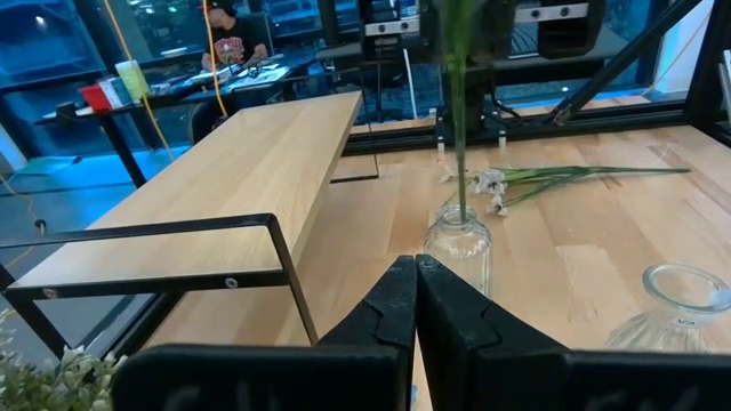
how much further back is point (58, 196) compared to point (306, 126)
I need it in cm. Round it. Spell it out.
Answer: two hundred forty-six centimetres
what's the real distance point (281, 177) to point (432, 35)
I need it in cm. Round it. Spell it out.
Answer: seventeen centimetres
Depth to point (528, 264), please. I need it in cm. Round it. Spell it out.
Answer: forty centimetres
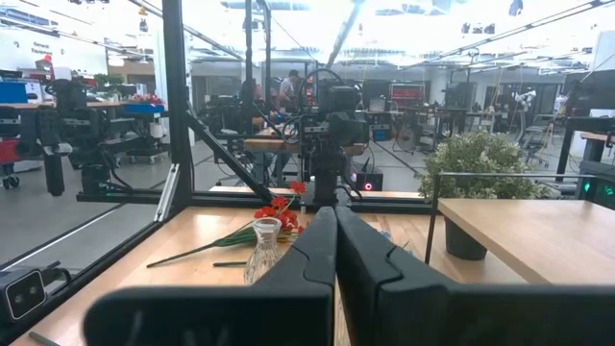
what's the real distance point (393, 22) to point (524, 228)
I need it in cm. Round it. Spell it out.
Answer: four hundred sixteen centimetres
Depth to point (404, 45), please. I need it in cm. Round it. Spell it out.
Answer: three hundred ninety-seven centimetres
